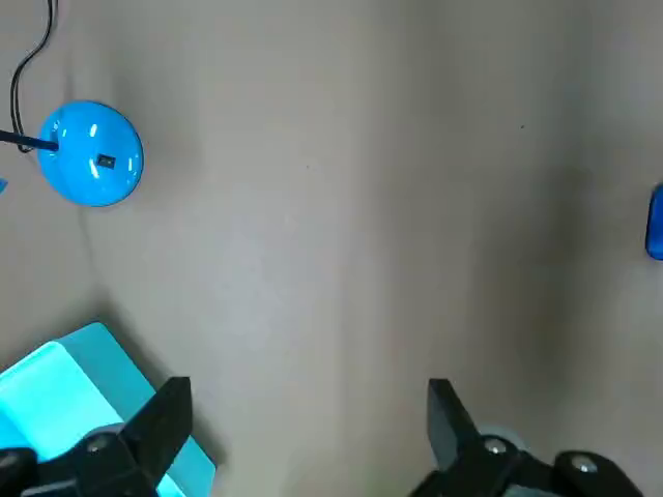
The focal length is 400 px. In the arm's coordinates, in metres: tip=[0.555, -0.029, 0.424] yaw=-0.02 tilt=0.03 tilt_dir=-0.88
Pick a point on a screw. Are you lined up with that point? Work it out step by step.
Screw: pixel (581, 461)
Spot straight below the gripper: (326, 244)
Offset right in the image: about 0.064 m
Offset up in the image: about 0.014 m (measured in the arm's xy plane; from this camera angle, the point appears below the landing spot)
Image right, in the arm's axes = (cos(yaw), sin(yaw)) = (cos(-0.02), sin(-0.02)) = (1.000, -0.020)
Image up, in the arm's axes = (-sin(yaw), cos(yaw)) = (0.020, 1.000)
Move = offset right * image right + offset up * image up = 0.064 * (1.000, -0.020) + 0.014 * (0.020, 1.000) = (0.064, 0.013) m
Target = tip + move = (0.555, -0.029) + (0.064, 0.013) = (0.619, -0.016) m
Length of the move = sqrt(0.064^2 + 0.013^2) = 0.065 m
Lined up (within 0.02 m)? 0.065 >= 0.02, so no
